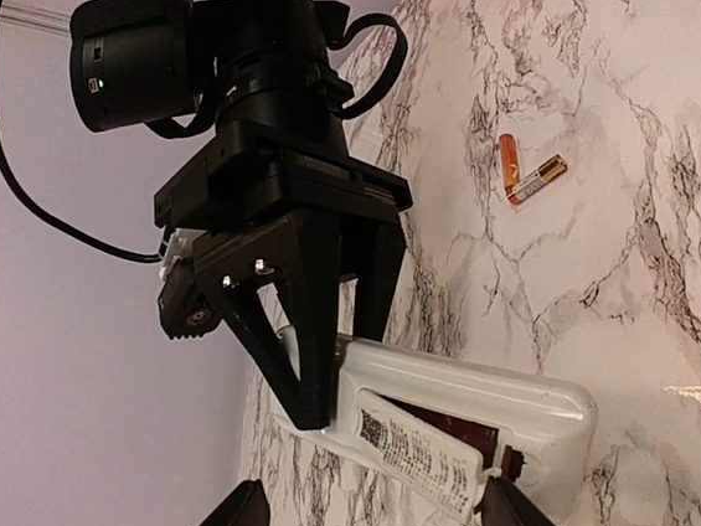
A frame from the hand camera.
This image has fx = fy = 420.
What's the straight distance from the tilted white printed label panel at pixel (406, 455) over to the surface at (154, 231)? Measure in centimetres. About 66.5 cm, straight-line.
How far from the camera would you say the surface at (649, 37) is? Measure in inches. It's roughly 7.0 in from the lens.
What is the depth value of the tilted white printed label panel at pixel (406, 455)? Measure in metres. It's 0.128 m away.
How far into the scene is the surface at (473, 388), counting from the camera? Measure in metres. Roughly 0.116 m.
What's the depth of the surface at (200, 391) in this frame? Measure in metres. The surface at (200, 391) sits about 0.651 m away.
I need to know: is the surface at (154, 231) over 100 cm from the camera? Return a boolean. false
